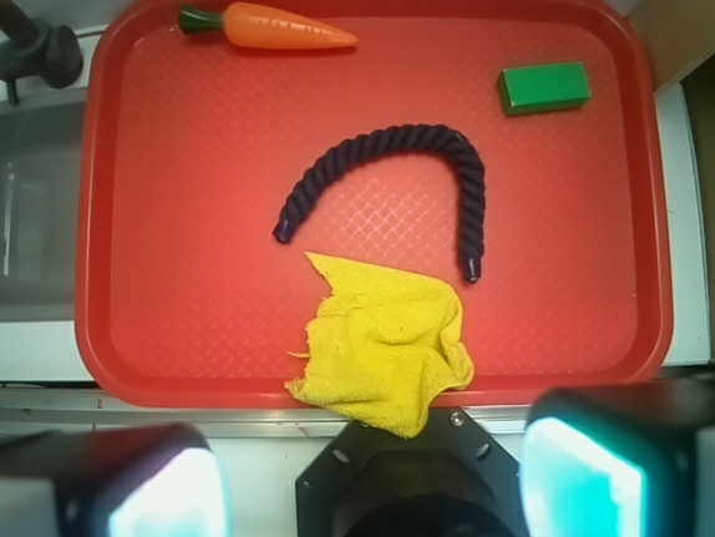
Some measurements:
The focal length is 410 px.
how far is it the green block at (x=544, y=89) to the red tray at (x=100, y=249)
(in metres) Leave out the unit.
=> 0.342
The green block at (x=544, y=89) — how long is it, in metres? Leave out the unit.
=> 0.067
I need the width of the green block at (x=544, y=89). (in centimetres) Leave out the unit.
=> 3.4
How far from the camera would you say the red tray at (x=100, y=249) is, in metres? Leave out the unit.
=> 0.286
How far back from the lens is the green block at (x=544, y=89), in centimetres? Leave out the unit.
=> 28.9
